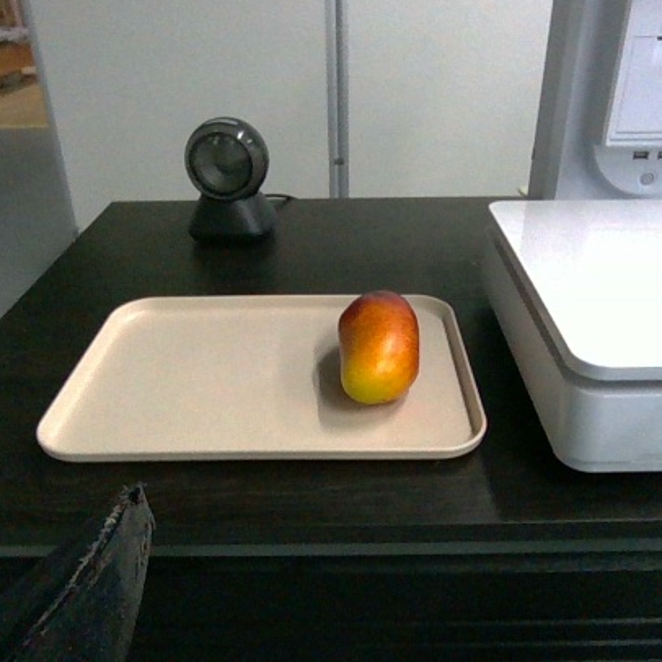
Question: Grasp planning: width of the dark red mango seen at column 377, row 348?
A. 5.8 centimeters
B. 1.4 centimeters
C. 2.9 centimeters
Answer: A. 5.8 centimeters

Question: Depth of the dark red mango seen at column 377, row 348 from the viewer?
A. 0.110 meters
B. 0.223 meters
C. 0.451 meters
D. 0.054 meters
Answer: C. 0.451 meters

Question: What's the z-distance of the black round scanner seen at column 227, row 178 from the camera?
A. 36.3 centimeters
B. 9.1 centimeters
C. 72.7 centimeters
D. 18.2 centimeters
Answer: C. 72.7 centimeters

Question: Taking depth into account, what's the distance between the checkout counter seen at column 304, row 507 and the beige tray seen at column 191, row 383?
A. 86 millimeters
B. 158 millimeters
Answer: B. 158 millimeters

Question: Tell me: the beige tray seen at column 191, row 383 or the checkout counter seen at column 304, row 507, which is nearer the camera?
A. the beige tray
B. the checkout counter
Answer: B. the checkout counter

